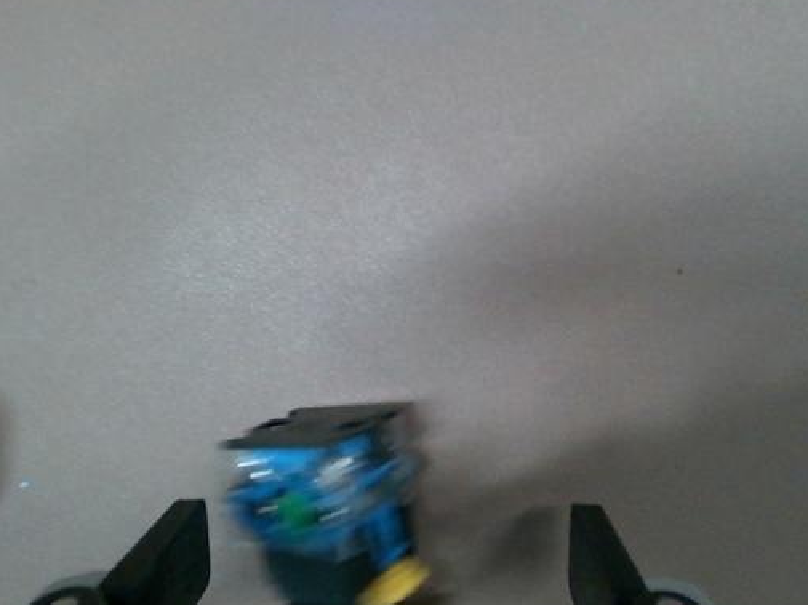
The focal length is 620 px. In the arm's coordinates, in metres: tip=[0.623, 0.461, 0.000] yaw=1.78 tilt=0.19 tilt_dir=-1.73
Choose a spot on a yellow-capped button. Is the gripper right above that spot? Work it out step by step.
Yellow-capped button: at (392, 586)
Spot straight below the gripper: (395, 517)
Offset right in the picture ≈ 0.004 m
Offset up in the picture ≈ -0.008 m
Picture right, in the arm's axes = (cos(yaw), sin(yaw)) = (cos(1.78), sin(1.78)) = (-0.208, 0.978)
Picture up, in the arm's axes = (-sin(yaw), cos(yaw)) = (-0.978, -0.208)
Move = offset right * picture right + offset up * picture up = 0.004 * (-0.208, 0.978) + (-0.008) * (-0.978, -0.208) = (0.007, 0.006) m
Target = tip + move = (0.623, 0.461) + (0.007, 0.006) = (0.630, 0.467) m
Length of the move = sqrt(0.007^2 + 0.006^2) = 0.009 m
Lined up (within 0.02 m)? 0.009 < 0.02, so yes
